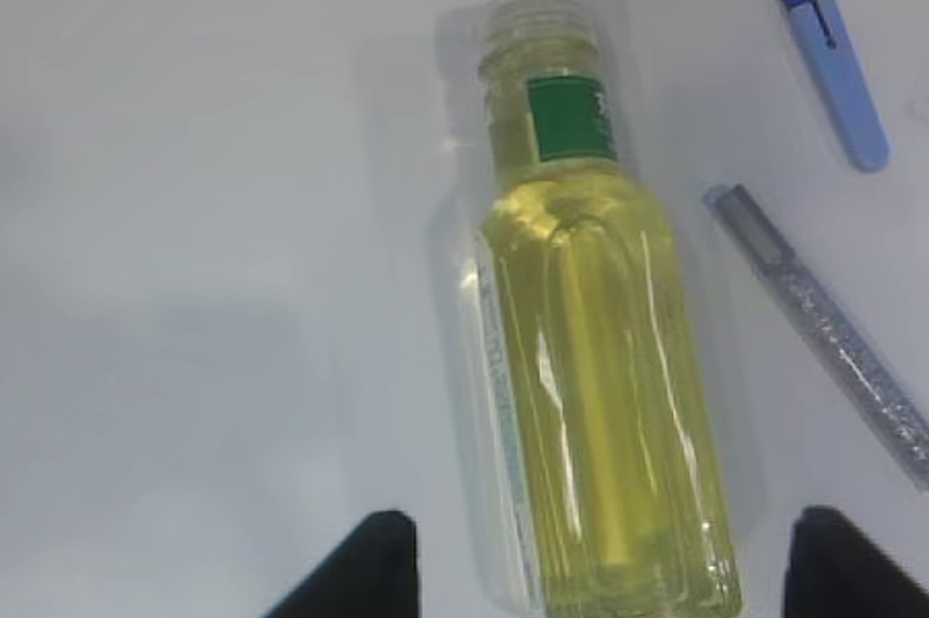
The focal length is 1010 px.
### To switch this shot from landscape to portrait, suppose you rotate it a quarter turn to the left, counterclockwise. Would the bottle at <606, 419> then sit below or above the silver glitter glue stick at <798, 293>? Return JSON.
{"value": "below"}

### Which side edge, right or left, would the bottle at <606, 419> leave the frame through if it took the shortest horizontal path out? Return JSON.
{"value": "right"}

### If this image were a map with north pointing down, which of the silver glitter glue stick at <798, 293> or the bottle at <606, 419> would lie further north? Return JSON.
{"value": "the bottle"}

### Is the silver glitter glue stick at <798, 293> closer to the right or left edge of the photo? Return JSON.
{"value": "right"}

